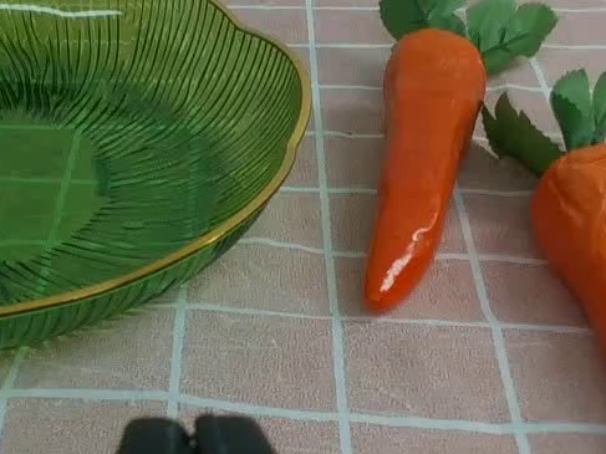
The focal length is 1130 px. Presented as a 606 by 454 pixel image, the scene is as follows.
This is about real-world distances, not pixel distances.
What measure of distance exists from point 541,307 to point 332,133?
0.119 metres

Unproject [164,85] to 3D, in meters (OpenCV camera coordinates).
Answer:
(-0.056, -0.058, 0.453)

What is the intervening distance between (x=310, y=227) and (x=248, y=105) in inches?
2.19

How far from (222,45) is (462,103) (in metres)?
0.098

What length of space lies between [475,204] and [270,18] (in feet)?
0.539

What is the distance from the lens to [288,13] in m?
0.537

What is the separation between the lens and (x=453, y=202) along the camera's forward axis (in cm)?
41.8

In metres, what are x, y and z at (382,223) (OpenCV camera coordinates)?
(0.026, -0.001, 0.375)

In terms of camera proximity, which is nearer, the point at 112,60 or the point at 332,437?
the point at 332,437

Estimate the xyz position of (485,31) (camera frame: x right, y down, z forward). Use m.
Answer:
(0.073, -0.079, 0.469)

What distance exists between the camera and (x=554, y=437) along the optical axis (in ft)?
1.081

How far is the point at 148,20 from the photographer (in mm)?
460

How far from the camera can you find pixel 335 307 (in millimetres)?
369

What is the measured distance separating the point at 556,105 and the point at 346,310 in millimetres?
114

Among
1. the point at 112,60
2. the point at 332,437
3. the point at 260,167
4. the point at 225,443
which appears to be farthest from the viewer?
the point at 112,60

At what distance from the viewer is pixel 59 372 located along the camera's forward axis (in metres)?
0.338

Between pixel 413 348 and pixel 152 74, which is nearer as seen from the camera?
pixel 413 348

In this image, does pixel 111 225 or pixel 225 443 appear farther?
pixel 111 225

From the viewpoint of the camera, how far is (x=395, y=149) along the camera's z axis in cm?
39.8

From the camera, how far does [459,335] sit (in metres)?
0.362

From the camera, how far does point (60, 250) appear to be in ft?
1.257

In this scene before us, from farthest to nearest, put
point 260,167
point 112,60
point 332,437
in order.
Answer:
point 112,60
point 260,167
point 332,437

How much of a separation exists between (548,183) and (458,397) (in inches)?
3.30
